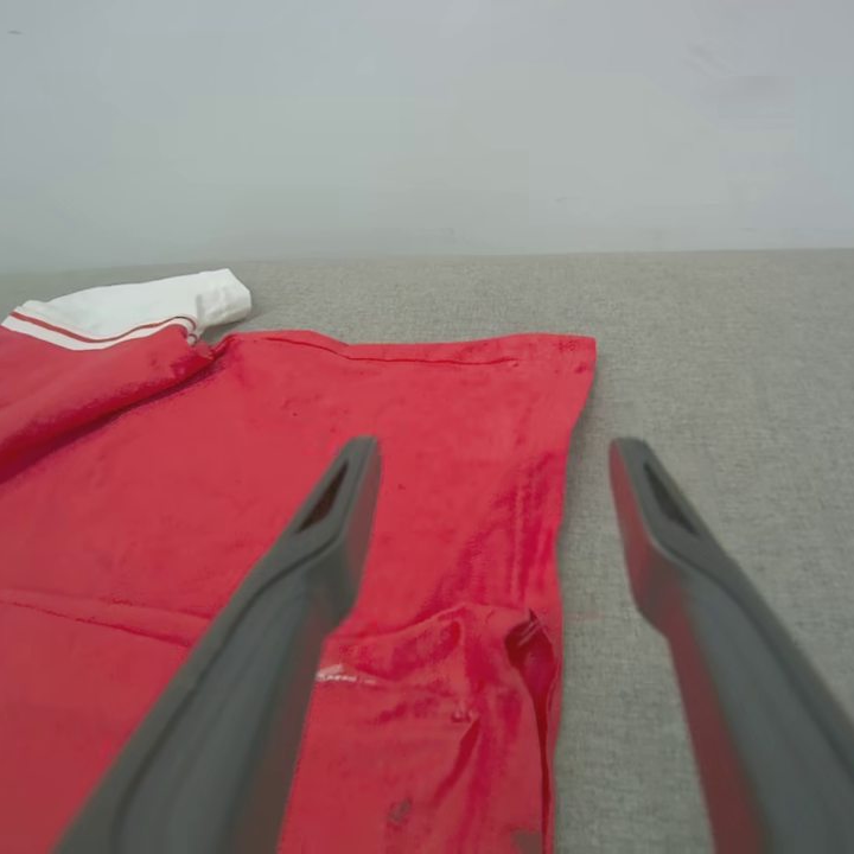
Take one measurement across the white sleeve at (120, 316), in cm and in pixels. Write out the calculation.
True size ≈ 14.8 cm
Edge pixels: (18, 331), (250, 298)
Apparent size = √((250 - 18)² + (331 - 298)²) = 234 px
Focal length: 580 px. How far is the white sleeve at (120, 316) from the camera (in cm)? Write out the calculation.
Distance from the camera = focal length × true size / apparent size = 580 × 14.8 / 234 = 36.7 cm
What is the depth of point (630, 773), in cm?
16.3
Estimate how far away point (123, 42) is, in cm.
50.0
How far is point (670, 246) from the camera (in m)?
0.55
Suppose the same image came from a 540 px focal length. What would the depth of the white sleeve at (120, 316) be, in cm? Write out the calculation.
Distance from the camera = focal length × true size / apparent size = 540 × 14.8 / 234 = 34.2 cm
